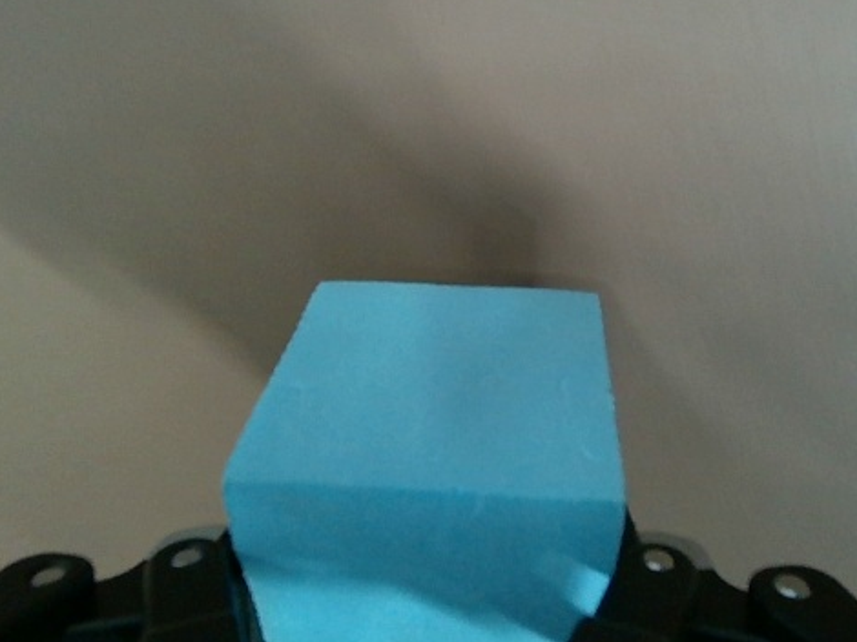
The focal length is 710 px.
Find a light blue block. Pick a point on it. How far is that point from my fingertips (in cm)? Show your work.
Where the fingertips would meet: at (446, 512), depth ≈ 16.4 cm
Light blue block: at (425, 465), depth ≈ 10.7 cm
Ahead = object depth - fingertip depth = 10.7 - 16.4 = -5.7 cm
Right of the fingertips ≈ 0.0 cm
Down from the fingertips ≈ -2.9 cm
Distance = √(ahead² + right² + down²) = √((-5.7)² + 0.0² + (-2.9)²) = 6.4 cm
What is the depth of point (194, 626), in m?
0.09
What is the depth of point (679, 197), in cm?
16.0
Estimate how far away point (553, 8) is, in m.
0.15
